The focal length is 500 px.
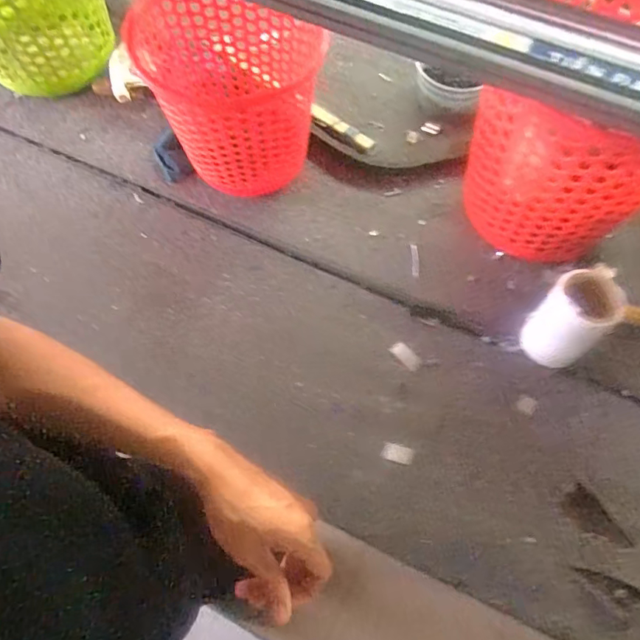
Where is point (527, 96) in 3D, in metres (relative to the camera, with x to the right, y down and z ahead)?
(0.169, -0.182, 0.394)

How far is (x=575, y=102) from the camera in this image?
0.371 metres

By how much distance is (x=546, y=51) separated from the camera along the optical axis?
374 mm

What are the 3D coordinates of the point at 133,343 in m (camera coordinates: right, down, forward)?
(-0.217, 0.027, 0.586)

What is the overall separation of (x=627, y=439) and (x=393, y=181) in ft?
1.343

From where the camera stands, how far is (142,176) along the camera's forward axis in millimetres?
672

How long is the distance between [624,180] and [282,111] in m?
0.323

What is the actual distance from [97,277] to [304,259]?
254mm

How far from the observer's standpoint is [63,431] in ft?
1.337

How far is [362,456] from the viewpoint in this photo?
52.6 cm

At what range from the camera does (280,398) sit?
552mm

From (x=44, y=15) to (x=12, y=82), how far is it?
10.8 centimetres

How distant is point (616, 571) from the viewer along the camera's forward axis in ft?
1.551

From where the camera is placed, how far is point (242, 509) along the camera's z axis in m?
0.395

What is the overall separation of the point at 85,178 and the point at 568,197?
60.4 centimetres

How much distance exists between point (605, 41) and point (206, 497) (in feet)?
1.564

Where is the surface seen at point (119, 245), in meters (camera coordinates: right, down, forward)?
(-0.252, -0.095, 0.633)

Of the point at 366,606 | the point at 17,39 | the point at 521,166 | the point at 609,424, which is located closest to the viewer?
the point at 521,166

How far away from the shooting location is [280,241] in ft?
2.044

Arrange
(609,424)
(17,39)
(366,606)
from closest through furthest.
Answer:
(609,424), (17,39), (366,606)

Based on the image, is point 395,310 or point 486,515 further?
point 395,310

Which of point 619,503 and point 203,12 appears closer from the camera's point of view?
point 619,503
